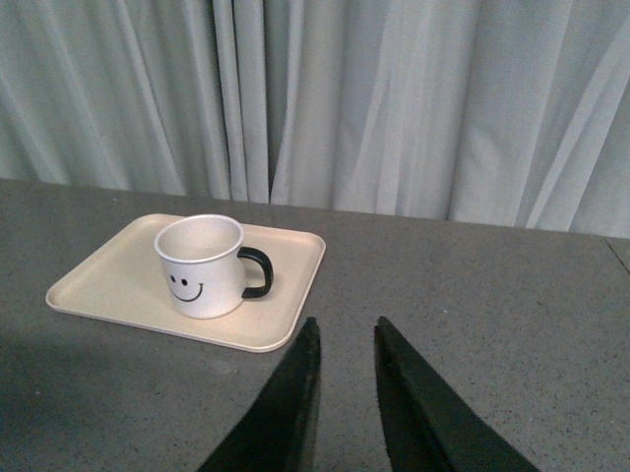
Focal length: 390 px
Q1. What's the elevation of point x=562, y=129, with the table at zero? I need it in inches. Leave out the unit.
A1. 6.6

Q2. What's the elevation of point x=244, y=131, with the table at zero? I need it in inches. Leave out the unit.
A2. 5.1

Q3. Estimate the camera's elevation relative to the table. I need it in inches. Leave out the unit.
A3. 12.3

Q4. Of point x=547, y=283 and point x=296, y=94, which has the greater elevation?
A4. point x=296, y=94

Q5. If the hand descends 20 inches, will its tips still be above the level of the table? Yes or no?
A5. No

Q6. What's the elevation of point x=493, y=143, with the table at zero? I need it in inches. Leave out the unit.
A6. 5.5

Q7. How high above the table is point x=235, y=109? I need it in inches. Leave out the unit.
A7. 6.5

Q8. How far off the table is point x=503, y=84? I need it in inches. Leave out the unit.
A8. 8.6

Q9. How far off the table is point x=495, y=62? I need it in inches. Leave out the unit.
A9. 9.6

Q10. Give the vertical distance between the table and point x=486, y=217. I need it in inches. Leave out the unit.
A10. 0.6

